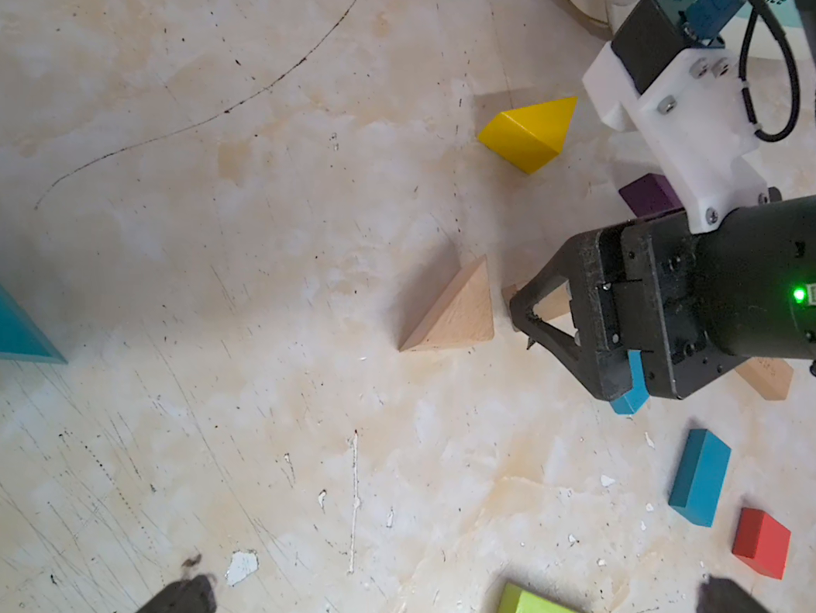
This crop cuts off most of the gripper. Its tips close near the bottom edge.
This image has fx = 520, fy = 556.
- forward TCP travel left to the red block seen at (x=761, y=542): 17.2 cm.
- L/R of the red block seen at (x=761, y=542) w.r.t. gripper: Right.
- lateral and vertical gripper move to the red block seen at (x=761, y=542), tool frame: Right by 20.3 cm and down by 18.0 cm.
